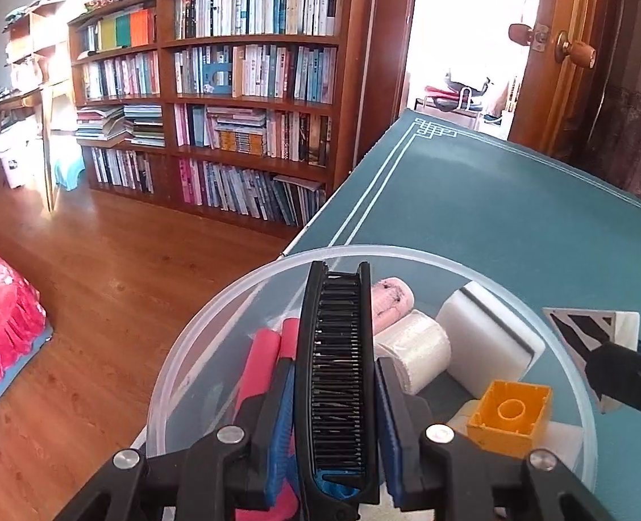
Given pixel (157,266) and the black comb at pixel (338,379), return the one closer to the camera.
The black comb at pixel (338,379).
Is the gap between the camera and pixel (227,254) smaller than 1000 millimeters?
Nope.
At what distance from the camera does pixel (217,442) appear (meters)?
0.074 meters.
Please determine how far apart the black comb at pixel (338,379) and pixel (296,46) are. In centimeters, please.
123.9 centimeters.
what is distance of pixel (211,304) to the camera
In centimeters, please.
18.2 centimeters.
